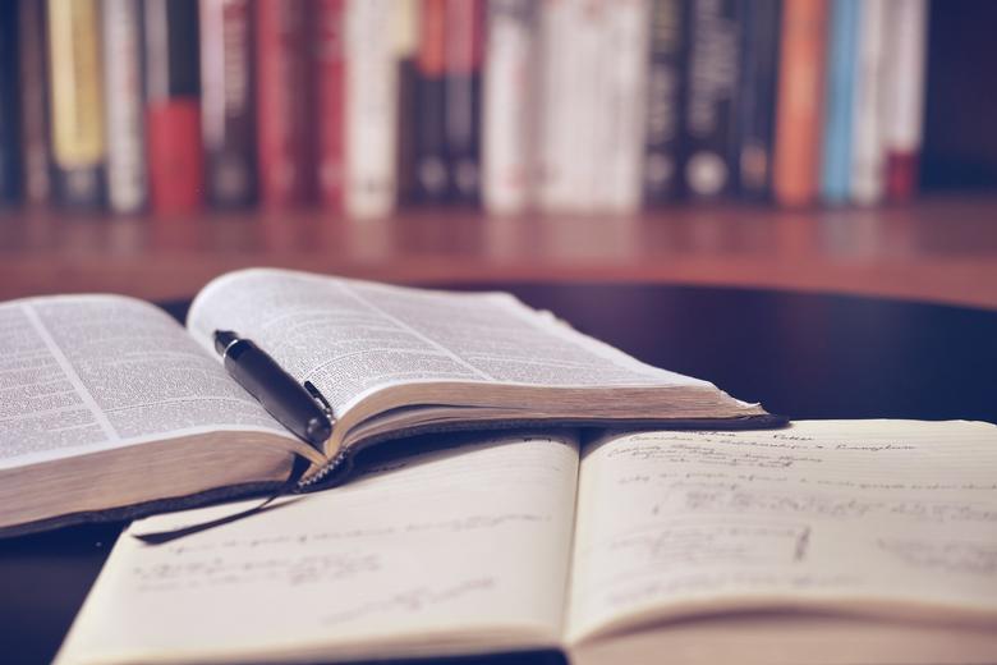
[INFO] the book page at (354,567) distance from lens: 0.49 m.
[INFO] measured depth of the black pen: 0.58 m.
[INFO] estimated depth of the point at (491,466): 0.56 m.
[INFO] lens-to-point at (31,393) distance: 0.60 m.
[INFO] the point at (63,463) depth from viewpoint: 0.54 m.
